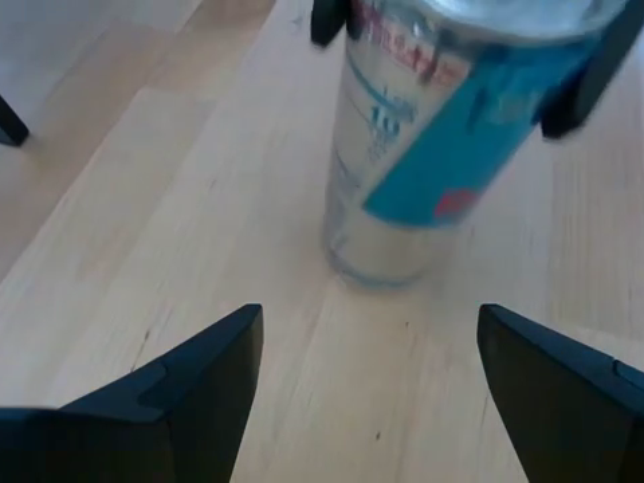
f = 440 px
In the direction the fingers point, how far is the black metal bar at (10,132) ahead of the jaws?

Approx. 12.8 centimetres.

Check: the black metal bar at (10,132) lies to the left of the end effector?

yep

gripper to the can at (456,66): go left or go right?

The answer is right.

